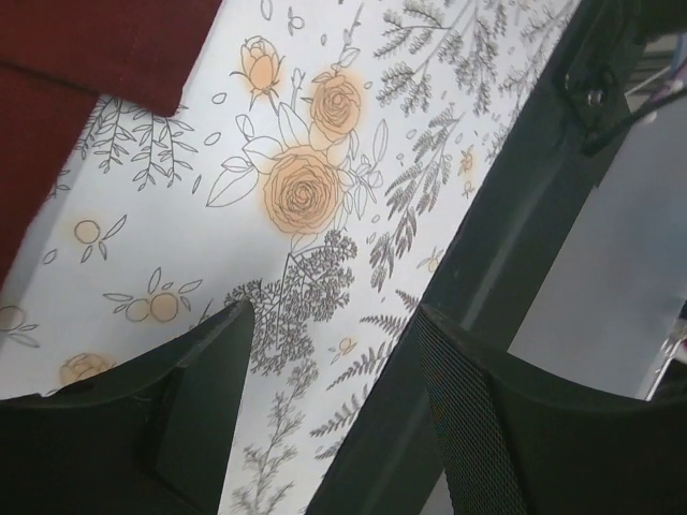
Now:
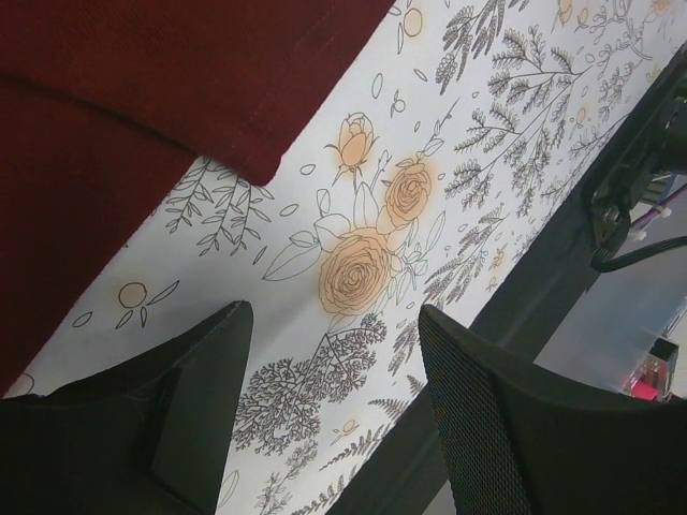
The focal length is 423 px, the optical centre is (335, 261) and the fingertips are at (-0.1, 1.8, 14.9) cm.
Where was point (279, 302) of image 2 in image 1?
[230, 225]
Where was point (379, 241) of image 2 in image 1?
[318, 158]
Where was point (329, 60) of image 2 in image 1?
out of view
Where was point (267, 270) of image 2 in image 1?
[209, 198]
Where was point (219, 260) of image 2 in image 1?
[158, 193]
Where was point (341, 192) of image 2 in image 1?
[262, 115]
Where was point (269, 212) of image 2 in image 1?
[194, 143]
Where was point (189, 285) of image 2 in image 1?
[137, 219]
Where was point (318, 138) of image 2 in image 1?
[220, 67]
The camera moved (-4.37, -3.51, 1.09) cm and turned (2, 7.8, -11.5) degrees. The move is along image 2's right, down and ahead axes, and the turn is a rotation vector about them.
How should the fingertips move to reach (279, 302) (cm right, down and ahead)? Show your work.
Match in image 1: (230, 225)
Lens distortion: small
With the camera's turn undone = (230, 225) rotated by (-2, -7.8, 11.5) degrees = (176, 212)
Disparity in x = 176 − 279 = -103 px
Pixels from centre = 176 − 335 = -159 px
Depth = (focal length × move right − pixels from centre × move ahead) ÷ disparity = (423 × (-4.37) − (-159) × 1.09) ÷ (-103) = (-1848.51 − (-173.31)) ÷ (-103) = -1675.2 ÷ (-103) = 16.3 cm
Right of the camera = (x − centre x) × depth ÷ focal length = (279 − 335) × 16.3 ÷ 423 = -2.2 cm
Down from the camera = (y − centre y) × depth ÷ focal length = (302 − 261) × 16.3 ÷ 423 = 1.6 cm
Offset = (right, down, depth) − fingertips = (-2.2, 1.6, 16.3) − (-0.1, 1.8, 14.9) = (-2.1, -0.2, 1.4) cm
Between the fingers? maybe
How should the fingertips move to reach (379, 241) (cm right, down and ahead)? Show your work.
Match in image 1: (318, 158)
Lens distortion: small
With the camera's turn undone = (318, 158) rotated by (-2, -7.8, 11.5) degrees = (280, 165)
Disparity in x = 280 − 379 = -99 px
Pixels from centre = 280 − 335 = -55 px
Depth = (focal length × move right − pixels from centre × move ahead) ÷ disparity = (423 × (-4.37) − (-55) × 1.09) ÷ (-99) = (-1848.51 − (-59.95)) ÷ (-99) = -1788.56 ÷ (-99) = 18.1 cm
Right of the camera = (x − centre x) × depth ÷ focal length = (379 − 335) × 18.1 ÷ 423 = 1.9 cm
Down from the camera = (y − centre y) × depth ÷ focal length = (241 − 261) × 18.1 ÷ 423 = -0.9 cm
Offset = (right, down, depth) − fingertips = (1.9, -0.9, 18.1) − (-0.1, 1.8, 14.9) = (2.0, -2.7, 3.2) cm
Between the fingers? no
